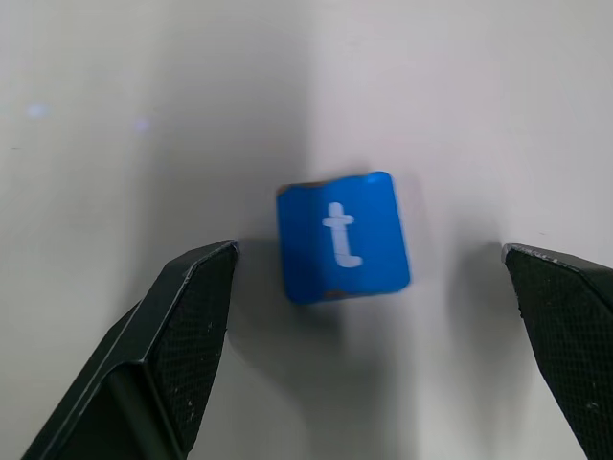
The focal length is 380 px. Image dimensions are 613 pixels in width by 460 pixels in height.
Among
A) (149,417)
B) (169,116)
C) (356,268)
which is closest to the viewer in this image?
(149,417)

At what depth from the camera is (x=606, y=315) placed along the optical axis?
2.50 inches

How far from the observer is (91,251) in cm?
11.6

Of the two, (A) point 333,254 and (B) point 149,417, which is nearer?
(B) point 149,417

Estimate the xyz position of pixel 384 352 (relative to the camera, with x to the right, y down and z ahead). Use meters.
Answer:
(0.023, 0.034, 0.104)

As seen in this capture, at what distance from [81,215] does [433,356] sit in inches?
4.55

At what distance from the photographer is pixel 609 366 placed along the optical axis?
0.206ft

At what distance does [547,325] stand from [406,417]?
1.68 inches

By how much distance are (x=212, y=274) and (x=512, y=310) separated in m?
0.08

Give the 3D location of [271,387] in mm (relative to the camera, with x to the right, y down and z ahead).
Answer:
(-8, 42, 101)

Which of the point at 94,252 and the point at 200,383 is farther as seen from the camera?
the point at 94,252

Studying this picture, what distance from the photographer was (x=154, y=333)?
0.06m

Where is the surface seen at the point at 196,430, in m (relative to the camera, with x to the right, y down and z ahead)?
(-0.020, 0.039, 0.073)

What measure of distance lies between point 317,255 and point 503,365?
2.35 inches

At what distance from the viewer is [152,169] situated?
125 millimetres

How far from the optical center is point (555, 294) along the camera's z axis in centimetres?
7.8

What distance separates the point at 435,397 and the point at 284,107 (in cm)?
10.1

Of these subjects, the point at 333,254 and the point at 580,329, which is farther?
the point at 333,254

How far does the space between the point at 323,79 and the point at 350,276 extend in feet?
0.25

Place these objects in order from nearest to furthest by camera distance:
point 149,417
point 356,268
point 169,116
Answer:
point 149,417, point 356,268, point 169,116

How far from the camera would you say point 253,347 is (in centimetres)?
10.4

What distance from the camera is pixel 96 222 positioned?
11.9cm

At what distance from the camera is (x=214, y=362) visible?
0.08 metres
